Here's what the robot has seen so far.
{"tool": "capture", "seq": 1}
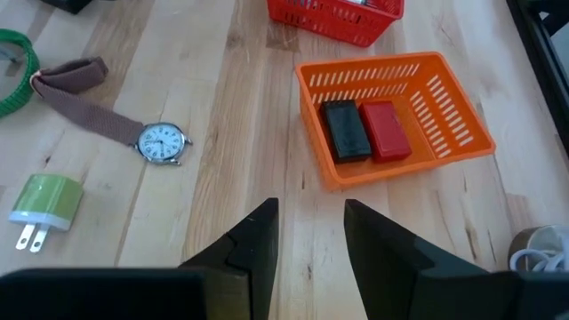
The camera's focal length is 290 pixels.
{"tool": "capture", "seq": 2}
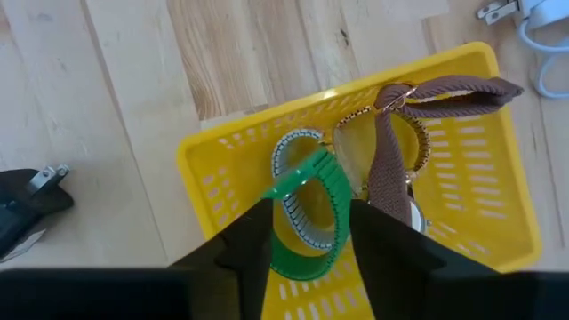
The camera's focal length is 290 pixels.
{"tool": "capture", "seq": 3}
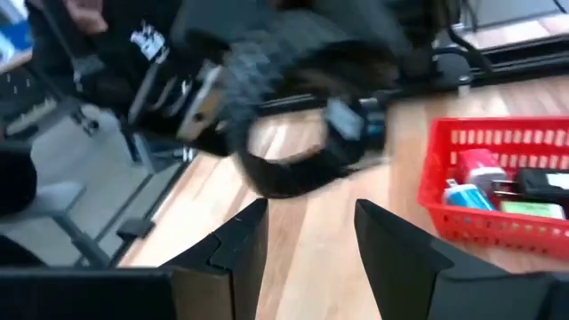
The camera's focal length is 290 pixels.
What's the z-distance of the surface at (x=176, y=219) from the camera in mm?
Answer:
395
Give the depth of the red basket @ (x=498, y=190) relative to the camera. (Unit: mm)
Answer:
241
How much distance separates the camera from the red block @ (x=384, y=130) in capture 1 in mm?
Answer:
280
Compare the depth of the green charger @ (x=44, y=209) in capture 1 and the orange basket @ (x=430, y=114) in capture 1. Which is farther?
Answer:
orange basket
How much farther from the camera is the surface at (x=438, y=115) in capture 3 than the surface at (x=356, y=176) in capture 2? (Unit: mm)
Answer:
186
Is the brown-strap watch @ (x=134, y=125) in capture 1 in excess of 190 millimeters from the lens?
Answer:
yes
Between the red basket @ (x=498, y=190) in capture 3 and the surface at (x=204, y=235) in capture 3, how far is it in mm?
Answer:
307
